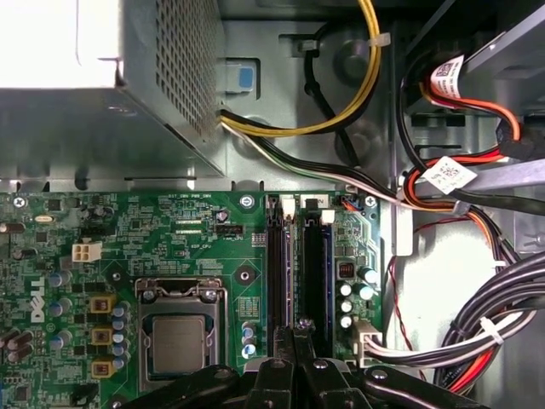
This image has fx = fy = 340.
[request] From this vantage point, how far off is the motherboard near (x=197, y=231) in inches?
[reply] about 7.8 inches
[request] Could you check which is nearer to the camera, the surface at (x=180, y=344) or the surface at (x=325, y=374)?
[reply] the surface at (x=325, y=374)
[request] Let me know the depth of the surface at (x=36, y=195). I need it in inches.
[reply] about 7.7 inches
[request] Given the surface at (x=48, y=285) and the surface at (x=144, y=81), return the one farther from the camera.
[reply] the surface at (x=48, y=285)
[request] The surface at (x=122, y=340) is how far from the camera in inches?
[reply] about 7.4 inches
